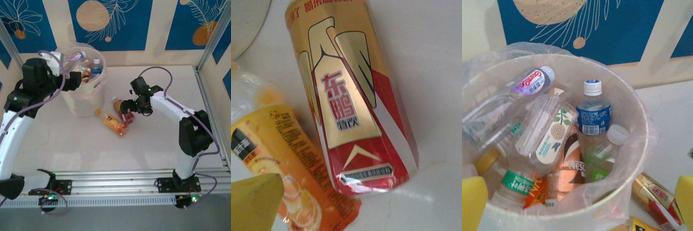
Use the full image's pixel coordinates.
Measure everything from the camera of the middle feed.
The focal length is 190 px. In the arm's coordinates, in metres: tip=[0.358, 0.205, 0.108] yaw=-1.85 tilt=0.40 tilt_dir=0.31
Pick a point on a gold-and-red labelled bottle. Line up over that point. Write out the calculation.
Gold-and-red labelled bottle: pixel (351, 110)
Where the gripper would land: (385, 164)
Error right in the picture ≈ -0.022 m
Error up in the picture ≈ 0.033 m
Picture right, in the arm's axes = (cos(yaw), sin(yaw)) = (cos(-1.85), sin(-1.85)) = (-0.276, -0.961)
Picture up, in the arm's axes = (-sin(yaw), cos(yaw)) = (0.961, -0.276)
Move = error right × picture right + error up × picture up = -0.022 × (-0.276, -0.961) + 0.033 × (0.961, -0.276) = (0.038, 0.012) m
Goal = tip + move = (0.358, 0.205) + (0.038, 0.012) = (0.396, 0.217) m
Distance to move = √(0.038² + 0.012²) = 0.040 m
Lined up already (within 0.02 m)? 0.040 ≥ 0.02, so no
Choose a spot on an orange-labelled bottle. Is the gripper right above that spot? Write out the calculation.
Orange-labelled bottle: pixel (274, 144)
Where the gripper would land: (385, 164)
Error right in the picture ≈ -0.094 m
Error up in the picture ≈ 0.001 m
Picture right, in the arm's axes = (cos(yaw), sin(yaw)) = (cos(-1.85), sin(-1.85)) = (-0.276, -0.961)
Picture up, in the arm's axes = (-sin(yaw), cos(yaw)) = (0.961, -0.276)
Move = error right × picture right + error up × picture up = -0.094 × (-0.276, -0.961) + 0.001 × (0.961, -0.276) = (0.027, 0.090) m
Goal = tip + move = (0.358, 0.205) + (0.027, 0.090) = (0.385, 0.295) m
Distance to move = √(0.027² + 0.090²) = 0.094 m
Lined up (within 0.02 m)? 0.094 ≥ 0.02, so no
